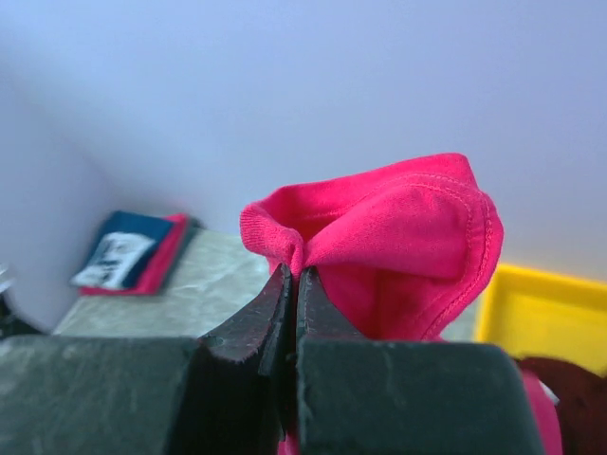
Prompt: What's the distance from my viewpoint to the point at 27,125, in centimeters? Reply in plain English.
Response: The depth of the point at 27,125 is 82.5 cm.

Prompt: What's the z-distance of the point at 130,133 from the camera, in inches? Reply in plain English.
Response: The camera sees the point at 130,133 at a depth of 30.1 in.

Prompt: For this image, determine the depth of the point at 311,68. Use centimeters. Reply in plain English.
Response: In camera coordinates, the point at 311,68 has a depth of 47.6 cm.

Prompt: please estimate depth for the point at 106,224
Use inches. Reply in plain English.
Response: In camera coordinates, the point at 106,224 has a depth of 39.2 in.

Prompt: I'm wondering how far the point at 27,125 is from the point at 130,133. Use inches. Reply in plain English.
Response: The distance separating the point at 130,133 and the point at 27,125 is roughly 10.6 in.

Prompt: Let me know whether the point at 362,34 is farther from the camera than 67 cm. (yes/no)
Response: no

